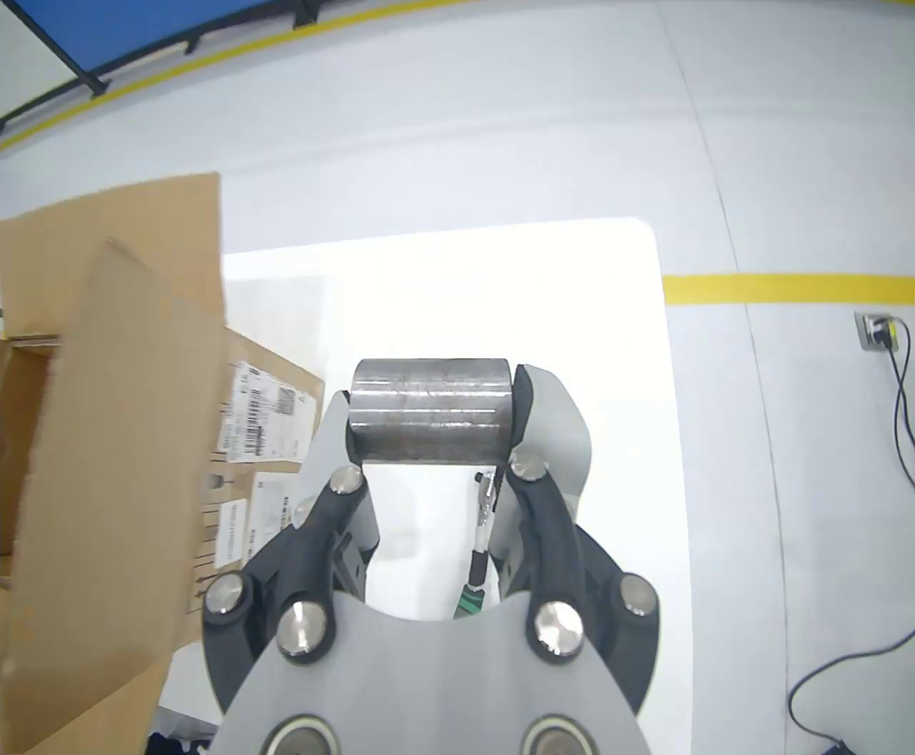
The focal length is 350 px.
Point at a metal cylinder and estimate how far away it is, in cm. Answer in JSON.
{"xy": [411, 410], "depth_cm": 11.3}
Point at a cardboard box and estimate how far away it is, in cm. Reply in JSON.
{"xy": [119, 354], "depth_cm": 17.3}
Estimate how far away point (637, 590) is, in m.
0.070
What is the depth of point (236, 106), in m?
1.532
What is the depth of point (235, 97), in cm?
155.2
